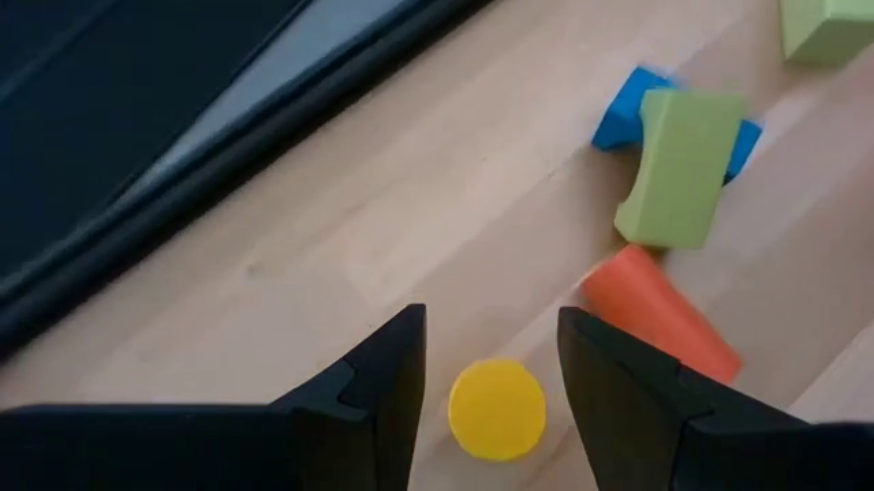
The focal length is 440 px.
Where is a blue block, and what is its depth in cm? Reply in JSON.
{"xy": [628, 112], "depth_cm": 19.3}
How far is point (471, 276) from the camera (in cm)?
20.6
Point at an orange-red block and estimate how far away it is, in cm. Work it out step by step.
Pixel: (661, 317)
Endpoints: (595, 268), (723, 339)
Span in the image = sqrt((723 - 595)^2 + (339 - 268)^2) = 146 px
Physical span: about 5.3 cm
Depth = focal length * physical span / span in the image = 440 * 5.3 / 146 = 16.0 cm
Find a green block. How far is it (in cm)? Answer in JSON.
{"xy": [679, 165], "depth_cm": 16.8}
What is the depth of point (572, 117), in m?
0.226
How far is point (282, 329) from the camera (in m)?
0.204
